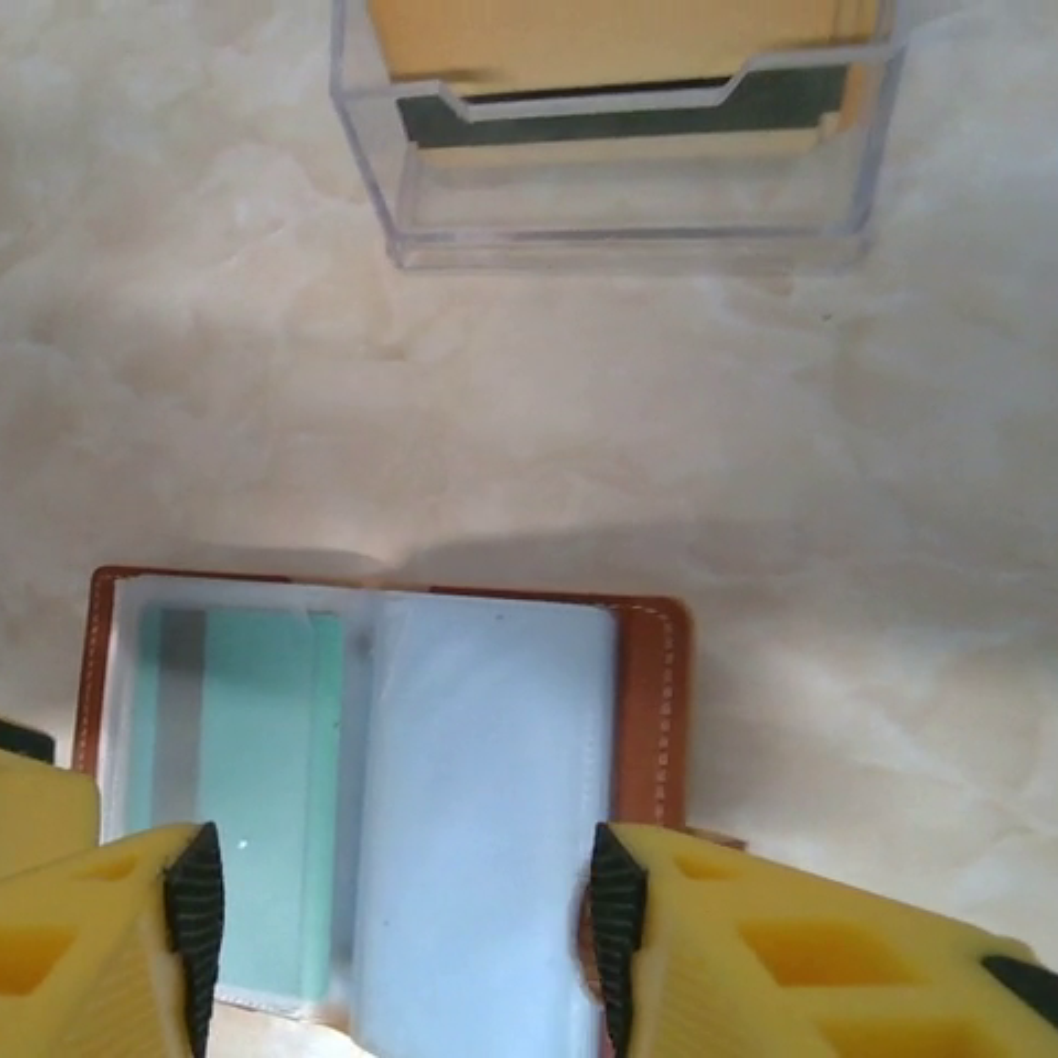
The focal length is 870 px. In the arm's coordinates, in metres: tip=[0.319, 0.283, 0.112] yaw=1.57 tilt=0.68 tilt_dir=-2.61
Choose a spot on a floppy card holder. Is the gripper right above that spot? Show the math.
Floppy card holder: at (499, 748)
Where the gripper would land: (575, 762)
Gap right in the picture ~ -0.016 m
Gap up in the picture ~ 0.002 m
Picture right, in the arm's axes = (cos(yaw), sin(yaw)) = (cos(1.57), sin(1.57)) = (0.001, 1.000)
Picture up, in the arm's axes = (-sin(yaw), cos(yaw)) = (-1.000, 0.001)
Move = gap right * picture right + gap up * picture up = -0.016 * (0.001, 1.000) + 0.002 * (-1.000, 0.001) = (-0.002, -0.016) m
New position = tip + move = (0.319, 0.283) + (-0.002, -0.016) = (0.317, 0.267) m
Distance to move = sqrt((-0.002)**2 + (-0.016)**2) = 0.016 m
Lined up (within 0.02 m)? 0.016 < 0.02, so yes
